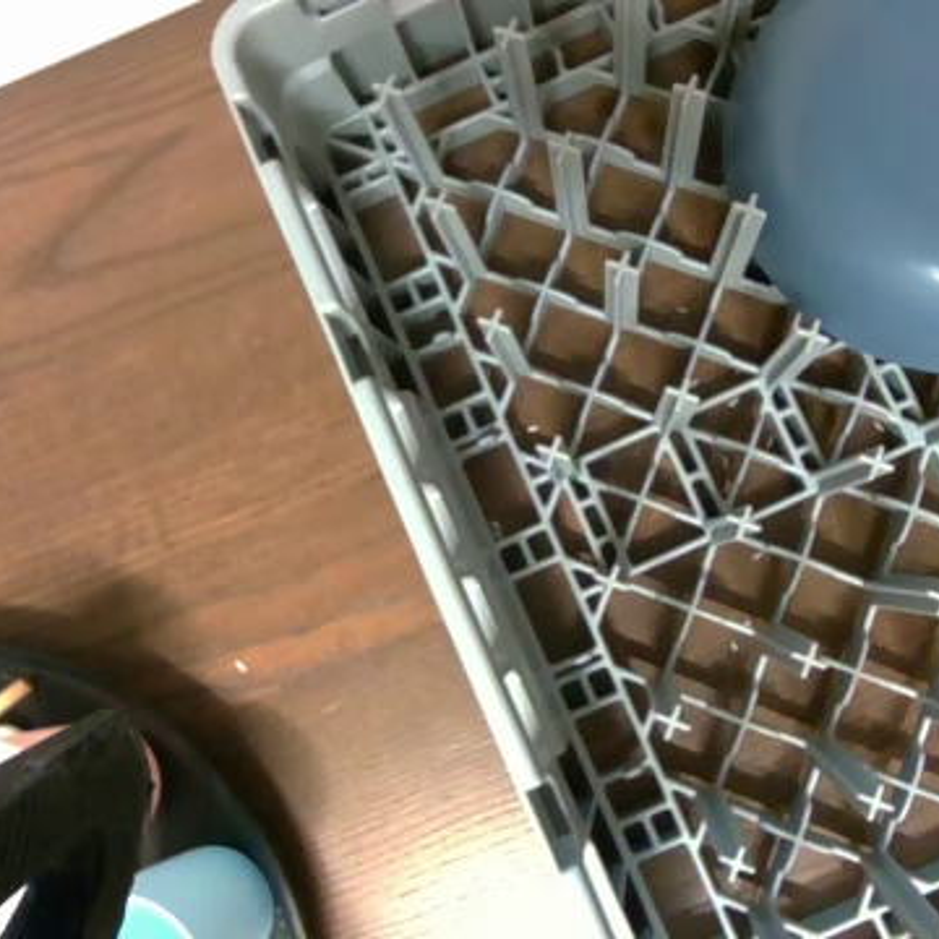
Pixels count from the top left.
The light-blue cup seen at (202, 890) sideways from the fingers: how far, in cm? 14.6 cm to the left
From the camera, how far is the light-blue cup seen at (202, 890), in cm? about 33.7 cm
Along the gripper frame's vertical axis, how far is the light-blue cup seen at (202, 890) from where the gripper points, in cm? 22.4 cm down
